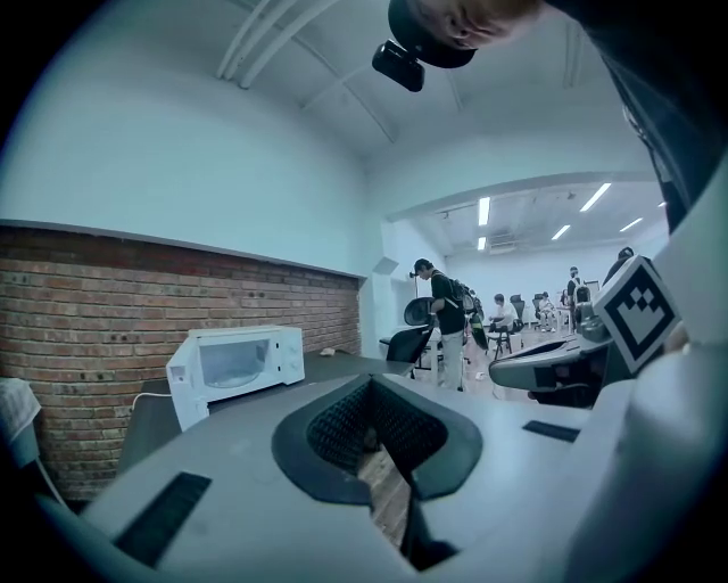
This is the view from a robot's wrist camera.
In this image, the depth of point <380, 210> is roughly 6.1 ft.
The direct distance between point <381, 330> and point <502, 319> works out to 8.6 ft.
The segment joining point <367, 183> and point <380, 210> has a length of 1.6 ft.
